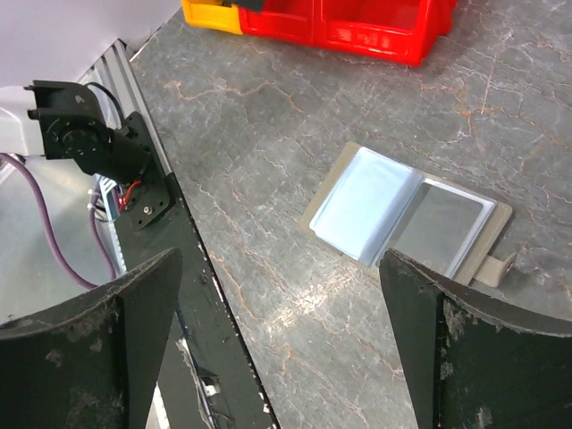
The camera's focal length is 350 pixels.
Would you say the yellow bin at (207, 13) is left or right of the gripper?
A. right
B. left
B

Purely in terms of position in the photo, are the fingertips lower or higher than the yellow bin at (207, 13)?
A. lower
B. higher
A

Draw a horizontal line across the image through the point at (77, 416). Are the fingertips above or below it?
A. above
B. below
A

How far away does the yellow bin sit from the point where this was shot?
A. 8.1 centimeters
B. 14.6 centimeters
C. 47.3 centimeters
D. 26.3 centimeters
C

